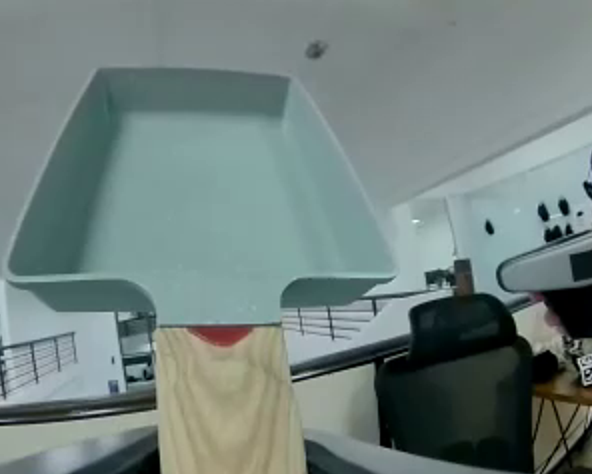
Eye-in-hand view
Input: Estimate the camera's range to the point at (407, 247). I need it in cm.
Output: It's 457.3 cm away.
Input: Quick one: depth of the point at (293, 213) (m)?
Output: Around 0.171 m.
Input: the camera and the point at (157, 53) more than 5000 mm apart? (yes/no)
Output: No.
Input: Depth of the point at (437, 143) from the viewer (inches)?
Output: I'd say 134.4 in.
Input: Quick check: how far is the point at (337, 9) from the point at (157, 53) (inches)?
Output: 65.7 in or so.
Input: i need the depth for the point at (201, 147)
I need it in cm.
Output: Approximately 19.6 cm.
